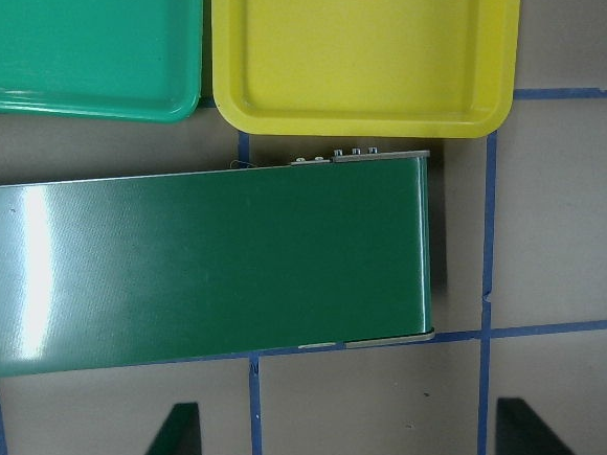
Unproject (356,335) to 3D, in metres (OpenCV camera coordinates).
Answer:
(0.044, 0.091, 0.405)

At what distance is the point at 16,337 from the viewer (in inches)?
15.06

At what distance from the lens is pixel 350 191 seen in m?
0.391

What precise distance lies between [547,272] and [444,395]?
0.167 m

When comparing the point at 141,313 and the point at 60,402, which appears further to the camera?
the point at 60,402

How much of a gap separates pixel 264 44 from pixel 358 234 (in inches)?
7.50

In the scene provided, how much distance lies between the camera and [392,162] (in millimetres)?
390

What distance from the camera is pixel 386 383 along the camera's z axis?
49.2 centimetres

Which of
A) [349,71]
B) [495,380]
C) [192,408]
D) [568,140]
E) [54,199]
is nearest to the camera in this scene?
[192,408]

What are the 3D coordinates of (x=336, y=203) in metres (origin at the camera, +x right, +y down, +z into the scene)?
(0.027, -0.019, 0.391)

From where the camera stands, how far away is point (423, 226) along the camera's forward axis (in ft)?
1.313

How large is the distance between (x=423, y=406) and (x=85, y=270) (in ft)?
1.159

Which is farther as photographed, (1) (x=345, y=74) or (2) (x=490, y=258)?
(2) (x=490, y=258)

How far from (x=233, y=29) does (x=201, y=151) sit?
0.108 meters

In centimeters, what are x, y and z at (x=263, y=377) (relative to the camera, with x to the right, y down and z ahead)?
(-4.0, 14.8, 47.8)

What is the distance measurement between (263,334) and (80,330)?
0.145m

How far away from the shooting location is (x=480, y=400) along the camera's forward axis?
1.657ft

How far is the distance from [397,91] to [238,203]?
187mm

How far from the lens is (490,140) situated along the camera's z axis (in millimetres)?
465

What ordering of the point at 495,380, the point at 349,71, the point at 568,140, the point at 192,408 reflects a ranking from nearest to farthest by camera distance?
the point at 192,408
the point at 349,71
the point at 568,140
the point at 495,380

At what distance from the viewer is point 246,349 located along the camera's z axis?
0.399 m

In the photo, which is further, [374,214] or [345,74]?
[345,74]

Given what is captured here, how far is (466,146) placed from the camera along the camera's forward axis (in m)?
0.464
